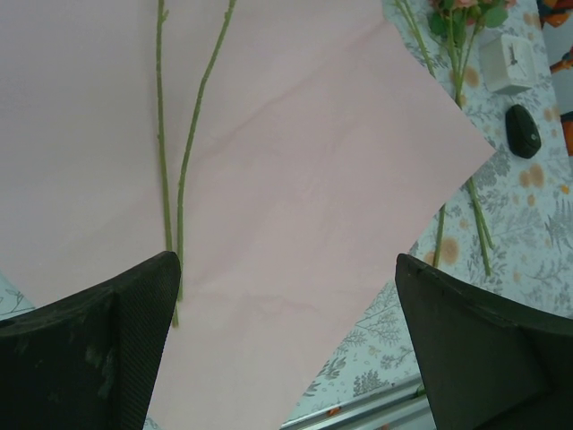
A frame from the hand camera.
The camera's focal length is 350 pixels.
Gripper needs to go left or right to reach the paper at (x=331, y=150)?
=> right
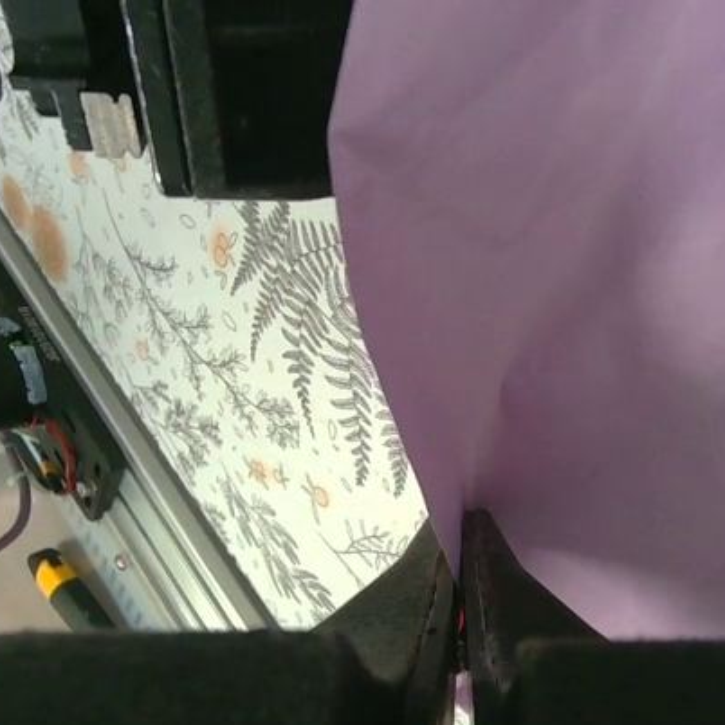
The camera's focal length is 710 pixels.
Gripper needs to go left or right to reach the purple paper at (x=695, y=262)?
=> right
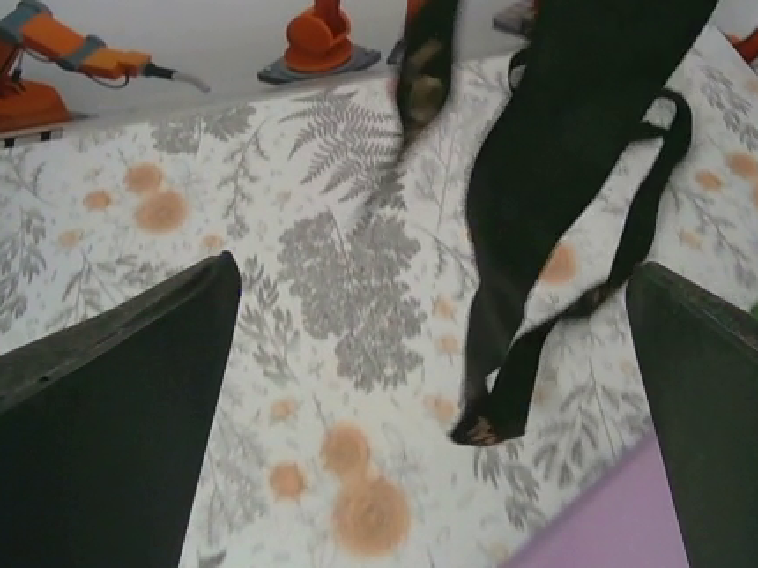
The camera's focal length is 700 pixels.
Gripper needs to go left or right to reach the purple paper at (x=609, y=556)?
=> right
